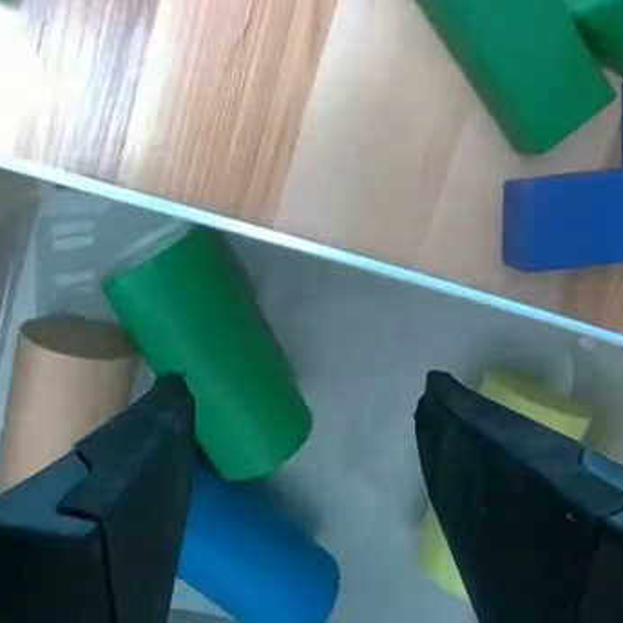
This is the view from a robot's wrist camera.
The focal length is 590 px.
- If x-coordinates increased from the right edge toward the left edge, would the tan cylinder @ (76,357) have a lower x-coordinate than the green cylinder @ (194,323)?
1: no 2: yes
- 1
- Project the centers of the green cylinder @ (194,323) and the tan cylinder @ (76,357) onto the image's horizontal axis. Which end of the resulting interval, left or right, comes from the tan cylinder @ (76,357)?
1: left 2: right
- 1
